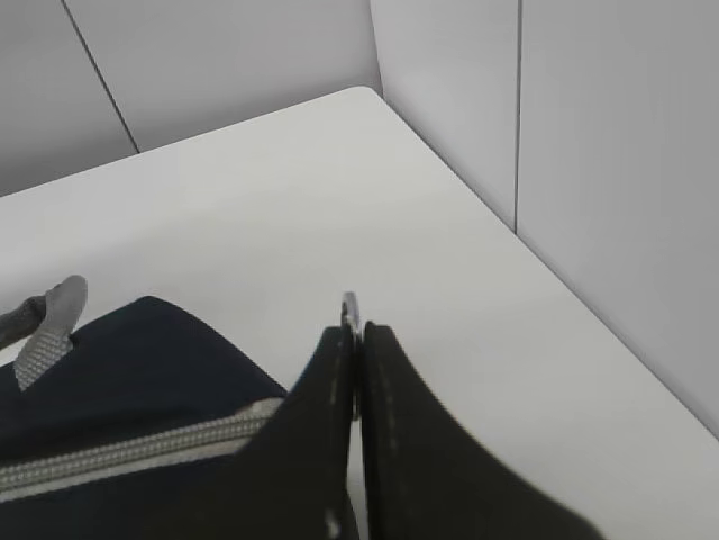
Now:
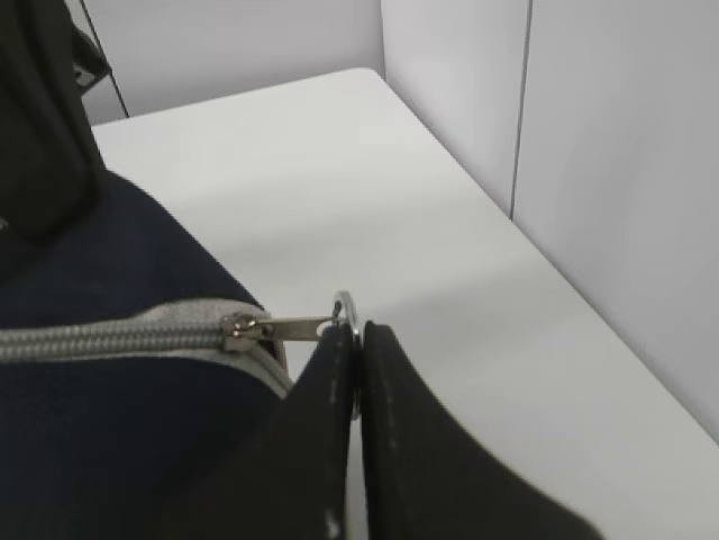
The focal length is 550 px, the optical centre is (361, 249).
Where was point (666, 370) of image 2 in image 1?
[668, 373]
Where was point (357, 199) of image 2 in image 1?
[367, 221]
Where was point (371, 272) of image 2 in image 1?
[386, 294]
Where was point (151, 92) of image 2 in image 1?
[158, 126]
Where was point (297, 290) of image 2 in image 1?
[318, 316]
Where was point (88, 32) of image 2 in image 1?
[94, 73]
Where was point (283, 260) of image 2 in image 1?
[302, 287]
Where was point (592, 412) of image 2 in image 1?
[602, 416]
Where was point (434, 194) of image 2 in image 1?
[439, 211]
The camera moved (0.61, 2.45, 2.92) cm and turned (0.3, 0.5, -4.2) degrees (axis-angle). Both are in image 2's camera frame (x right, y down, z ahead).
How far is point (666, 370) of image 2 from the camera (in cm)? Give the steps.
Match in image 1: (668, 373)
Lens distortion: small
Corrected for the turn = (668, 373) rotated by (-0.3, -0.5, 4.2) degrees = (652, 397)
Parallax in y = 397 − 370 = 27 px
Pixels from centre = 397 − 249 = 148 px
Depth = (focal length × move down − pixels from centre × move ahead) ÷ parallax = (550 × 2.45 − 148 × 2.92) ÷ 27 = (1347.5 − 432.16) ÷ 27 = 915.34 ÷ 27 = 33.9 cm
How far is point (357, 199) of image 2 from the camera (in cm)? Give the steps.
Match in image 1: (367, 221)
Lens distortion: small
Corrected for the turn = (367, 221) rotated by (-0.3, -0.5, 4.2) degrees = (364, 224)
Parallax in y = 224 − 199 = 25 px
Pixels from centre = 224 − 249 = -25 px
Depth = (focal length × move down − pixels from centre × move ahead) ÷ parallax = (550 × 2.45 − (-25) × 2.92) ÷ 25 = (1347.5 − (-73)) ÷ 25 = 1420.5 ÷ 25 = 56.8 cm
